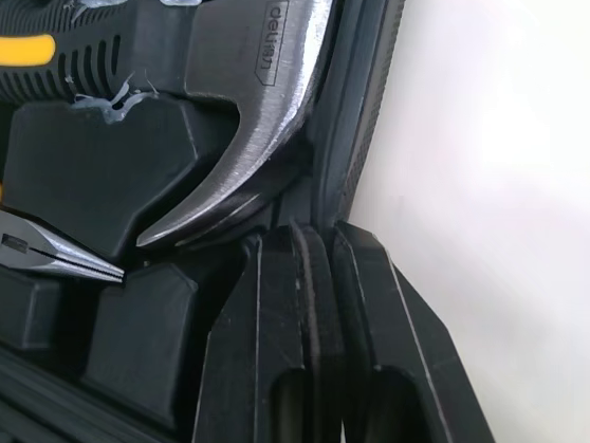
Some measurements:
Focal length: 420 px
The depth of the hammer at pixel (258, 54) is four inches.
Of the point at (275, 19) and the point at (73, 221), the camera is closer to the point at (275, 19).
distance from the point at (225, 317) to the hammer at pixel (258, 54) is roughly two inches
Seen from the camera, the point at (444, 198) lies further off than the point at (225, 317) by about two inches.
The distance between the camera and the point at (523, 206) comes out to four inches.
